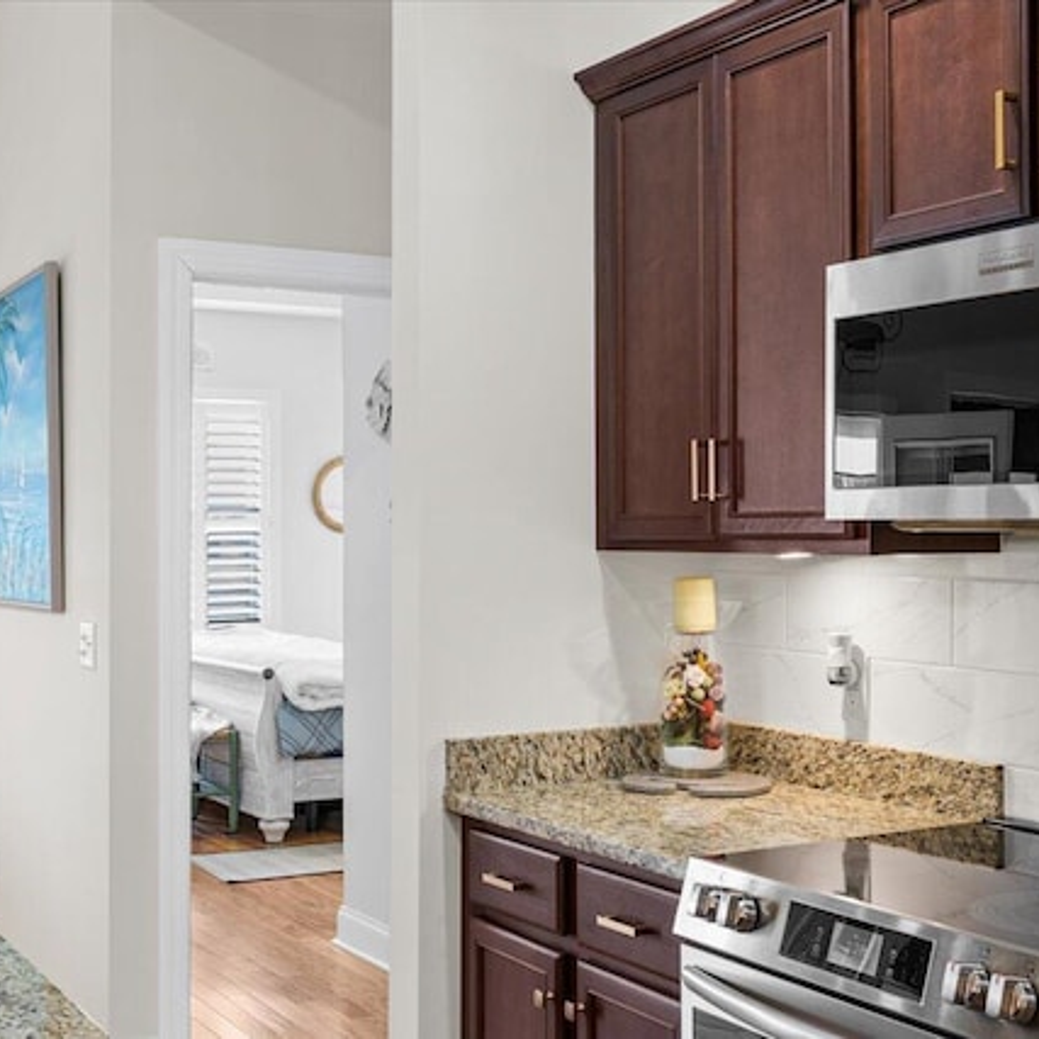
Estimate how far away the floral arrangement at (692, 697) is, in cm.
310.0
